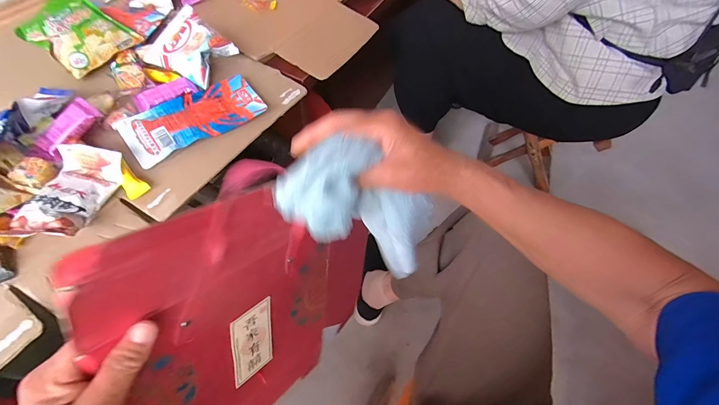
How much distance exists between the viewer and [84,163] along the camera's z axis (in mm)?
424

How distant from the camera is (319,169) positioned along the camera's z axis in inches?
9.77

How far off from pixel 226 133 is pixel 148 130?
10.5 cm

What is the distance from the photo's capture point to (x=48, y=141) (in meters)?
0.43

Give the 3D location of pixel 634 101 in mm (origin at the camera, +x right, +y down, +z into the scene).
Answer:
(551, -202, 641)

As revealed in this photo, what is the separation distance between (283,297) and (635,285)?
1.131 ft

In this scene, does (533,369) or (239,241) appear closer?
(239,241)

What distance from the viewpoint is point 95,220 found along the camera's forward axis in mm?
409

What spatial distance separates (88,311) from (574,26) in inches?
33.02

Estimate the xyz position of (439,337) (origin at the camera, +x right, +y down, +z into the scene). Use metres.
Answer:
(0.112, 0.188, 0.449)

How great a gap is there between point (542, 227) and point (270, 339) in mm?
316

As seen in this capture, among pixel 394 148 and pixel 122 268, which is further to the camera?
pixel 394 148

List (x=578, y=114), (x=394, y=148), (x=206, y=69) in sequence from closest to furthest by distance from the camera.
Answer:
1. (x=394, y=148)
2. (x=206, y=69)
3. (x=578, y=114)

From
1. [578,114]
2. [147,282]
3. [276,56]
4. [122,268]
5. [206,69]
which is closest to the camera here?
[122,268]

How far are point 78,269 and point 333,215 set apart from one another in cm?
16.2

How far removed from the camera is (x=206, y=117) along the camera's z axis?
49.3cm

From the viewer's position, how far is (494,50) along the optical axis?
689 millimetres

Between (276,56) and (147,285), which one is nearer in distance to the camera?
(147,285)

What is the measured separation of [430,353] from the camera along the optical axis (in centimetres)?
44.4

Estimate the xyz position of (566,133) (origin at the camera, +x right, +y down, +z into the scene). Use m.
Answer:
(0.481, -0.161, 0.742)

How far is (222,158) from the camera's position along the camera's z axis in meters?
0.47

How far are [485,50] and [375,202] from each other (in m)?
0.58

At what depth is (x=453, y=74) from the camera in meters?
0.81
